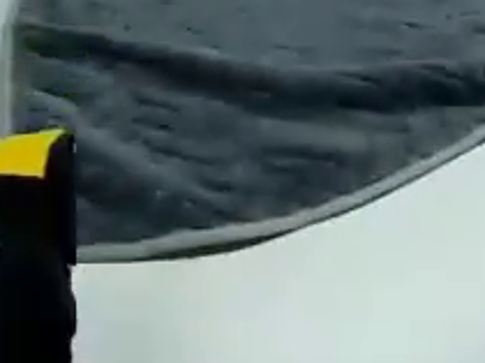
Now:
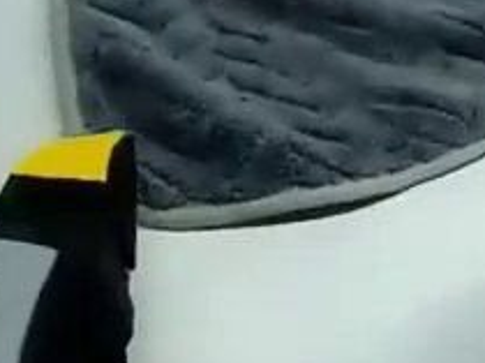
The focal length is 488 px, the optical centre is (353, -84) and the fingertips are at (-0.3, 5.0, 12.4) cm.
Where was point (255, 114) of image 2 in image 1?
[158, 172]
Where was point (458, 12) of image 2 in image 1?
[359, 70]
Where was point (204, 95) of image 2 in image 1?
[118, 158]
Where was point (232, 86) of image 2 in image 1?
[145, 148]
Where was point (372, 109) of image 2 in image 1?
[265, 163]
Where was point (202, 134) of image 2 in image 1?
[116, 189]
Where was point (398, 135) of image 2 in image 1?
[288, 184]
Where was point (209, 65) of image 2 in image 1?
[126, 132]
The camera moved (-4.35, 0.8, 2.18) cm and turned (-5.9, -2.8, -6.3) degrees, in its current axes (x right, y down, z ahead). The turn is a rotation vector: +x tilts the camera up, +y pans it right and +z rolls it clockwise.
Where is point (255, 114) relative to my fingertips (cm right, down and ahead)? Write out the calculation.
In image 1: (158, 172)
Lens distortion: too large to triangulate
Depth by eye ~ 14.8 cm
Right of the camera ~ -3.2 cm
Down from the camera ~ 6.5 cm
Offset = (right, down, depth) - fingertips = (-3.2, 6.5, 14.8) - (-0.3, 5.0, 12.4) = (-2.9, 1.5, 2.4) cm
Between the fingers? no
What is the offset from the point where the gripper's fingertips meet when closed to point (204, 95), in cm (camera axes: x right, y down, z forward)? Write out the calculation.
In image 1: (118, 158)
Lens distortion: too large to triangulate
Depth by eye ~ 14.7 cm
Right of the camera ~ -4.9 cm
Down from the camera ~ 5.9 cm
Offset = (right, down, depth) - fingertips = (-4.9, 5.9, 14.7) - (-0.3, 5.0, 12.4) = (-4.6, 0.9, 2.3) cm
Between the fingers? no
